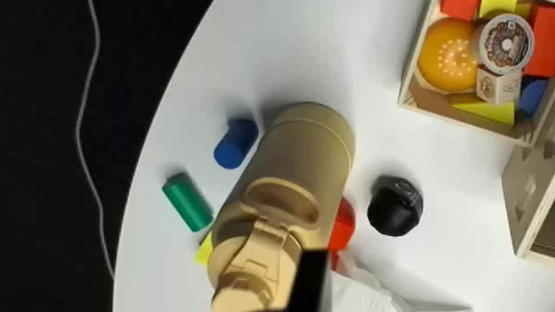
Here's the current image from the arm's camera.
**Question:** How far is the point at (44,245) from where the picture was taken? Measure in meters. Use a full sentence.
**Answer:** The z-distance from the camera to the point at (44,245) is 1.838 meters.

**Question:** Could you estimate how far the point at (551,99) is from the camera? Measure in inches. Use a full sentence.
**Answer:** Along the camera's viewing axis, the point at (551,99) is 20.9 inches out.

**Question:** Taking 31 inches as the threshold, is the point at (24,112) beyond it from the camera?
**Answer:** Yep.

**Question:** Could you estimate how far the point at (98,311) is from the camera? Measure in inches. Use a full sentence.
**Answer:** The point at (98,311) appears at a camera distance of 75.4 inches.

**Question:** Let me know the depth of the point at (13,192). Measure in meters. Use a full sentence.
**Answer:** In this image, the depth of the point at (13,192) is roughly 1.777 meters.

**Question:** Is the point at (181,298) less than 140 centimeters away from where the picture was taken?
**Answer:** Yep.

